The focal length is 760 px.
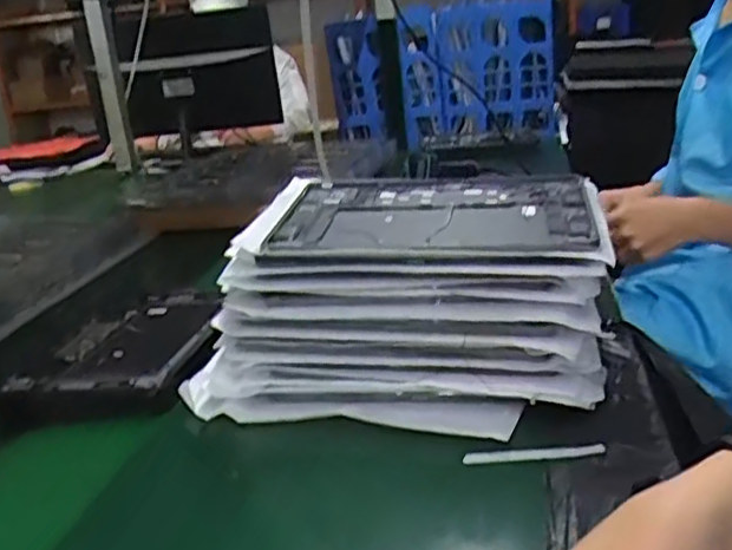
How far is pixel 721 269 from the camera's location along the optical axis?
3.239 feet

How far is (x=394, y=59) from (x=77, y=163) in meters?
0.952

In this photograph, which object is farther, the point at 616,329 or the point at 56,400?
the point at 616,329

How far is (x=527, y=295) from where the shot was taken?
0.552 meters

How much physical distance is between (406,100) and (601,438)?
131.3 cm

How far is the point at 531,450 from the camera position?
0.531 meters

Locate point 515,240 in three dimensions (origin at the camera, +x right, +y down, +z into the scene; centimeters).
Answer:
(10.8, -2.5, 55.1)

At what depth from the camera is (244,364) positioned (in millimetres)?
621

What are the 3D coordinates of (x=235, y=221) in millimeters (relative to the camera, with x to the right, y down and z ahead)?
(-197, -81, 1153)

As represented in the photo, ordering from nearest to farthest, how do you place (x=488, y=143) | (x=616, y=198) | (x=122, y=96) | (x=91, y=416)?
(x=91, y=416) < (x=616, y=198) < (x=488, y=143) < (x=122, y=96)

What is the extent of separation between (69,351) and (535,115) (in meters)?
1.255

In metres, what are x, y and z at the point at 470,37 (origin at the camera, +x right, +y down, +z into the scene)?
(0.222, -0.506, 1.622)

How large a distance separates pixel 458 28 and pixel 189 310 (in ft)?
3.408

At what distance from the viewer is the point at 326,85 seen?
1702mm

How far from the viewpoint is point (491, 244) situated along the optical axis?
0.549 metres

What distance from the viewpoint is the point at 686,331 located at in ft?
3.292

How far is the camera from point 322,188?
72.4cm

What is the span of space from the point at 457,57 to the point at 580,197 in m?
1.092

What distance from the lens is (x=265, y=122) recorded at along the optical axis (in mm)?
1979

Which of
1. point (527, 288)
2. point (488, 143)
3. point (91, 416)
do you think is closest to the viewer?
point (527, 288)

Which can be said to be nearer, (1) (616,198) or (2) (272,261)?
(2) (272,261)

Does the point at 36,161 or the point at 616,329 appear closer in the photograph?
the point at 616,329

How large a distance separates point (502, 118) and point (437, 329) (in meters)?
1.218
